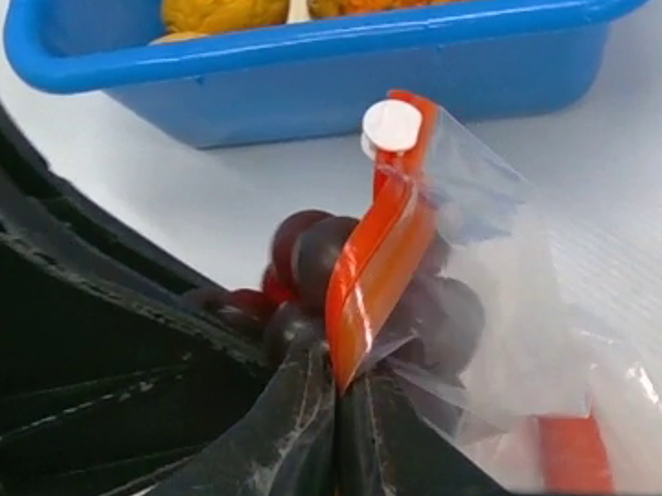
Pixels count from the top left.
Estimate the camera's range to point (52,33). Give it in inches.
15.7 in from the camera.
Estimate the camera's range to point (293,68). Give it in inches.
14.4 in from the camera.
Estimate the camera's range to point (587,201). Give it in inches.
16.0 in from the camera.
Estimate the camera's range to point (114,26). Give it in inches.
17.6 in from the camera.
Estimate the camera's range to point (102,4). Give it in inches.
17.2 in from the camera.
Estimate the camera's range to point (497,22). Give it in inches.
12.4 in from the camera.
